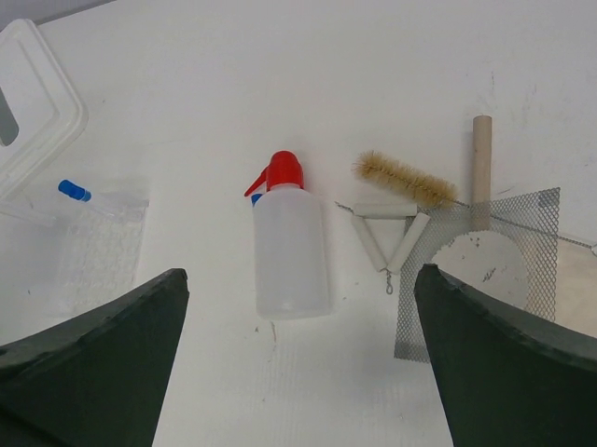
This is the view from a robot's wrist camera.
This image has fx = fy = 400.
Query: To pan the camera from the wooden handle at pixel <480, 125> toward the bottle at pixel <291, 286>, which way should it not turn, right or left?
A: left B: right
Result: B
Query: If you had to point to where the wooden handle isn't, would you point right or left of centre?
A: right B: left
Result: B
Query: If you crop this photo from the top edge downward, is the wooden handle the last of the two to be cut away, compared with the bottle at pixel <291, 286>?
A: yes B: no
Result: B
